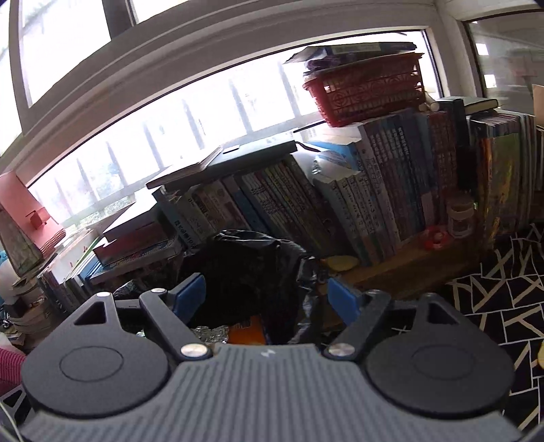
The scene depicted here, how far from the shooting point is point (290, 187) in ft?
1.30

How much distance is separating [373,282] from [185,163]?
1.202ft

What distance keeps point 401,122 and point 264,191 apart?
0.25 m

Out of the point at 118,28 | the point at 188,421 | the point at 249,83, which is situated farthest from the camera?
the point at 249,83

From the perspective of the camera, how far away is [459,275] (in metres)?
0.37

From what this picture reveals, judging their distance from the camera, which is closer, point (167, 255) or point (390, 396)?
point (390, 396)

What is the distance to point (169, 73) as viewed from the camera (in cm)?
40.7

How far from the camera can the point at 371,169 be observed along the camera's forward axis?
0.35 m

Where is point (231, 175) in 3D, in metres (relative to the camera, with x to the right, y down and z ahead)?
(-0.060, -0.066, 0.384)

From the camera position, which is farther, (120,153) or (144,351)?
(120,153)

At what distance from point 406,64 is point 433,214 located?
27.3 cm

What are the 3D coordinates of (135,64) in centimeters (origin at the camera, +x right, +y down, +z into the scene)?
(-26.1, -29.7, 37.3)

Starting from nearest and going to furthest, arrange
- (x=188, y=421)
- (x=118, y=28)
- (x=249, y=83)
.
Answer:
(x=188, y=421) < (x=118, y=28) < (x=249, y=83)

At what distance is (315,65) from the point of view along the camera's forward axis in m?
0.30

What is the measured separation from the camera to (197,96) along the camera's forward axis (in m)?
0.52

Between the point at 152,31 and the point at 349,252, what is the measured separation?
21.81 inches

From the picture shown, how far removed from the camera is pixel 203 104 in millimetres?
531

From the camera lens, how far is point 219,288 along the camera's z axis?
1.053 feet

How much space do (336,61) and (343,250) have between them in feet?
1.02

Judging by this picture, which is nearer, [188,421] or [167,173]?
[188,421]

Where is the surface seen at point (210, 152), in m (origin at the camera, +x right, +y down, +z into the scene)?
(-0.101, -0.110, 0.410)

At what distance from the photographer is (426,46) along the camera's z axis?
1.424 feet

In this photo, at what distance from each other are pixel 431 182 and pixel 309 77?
27.4 cm
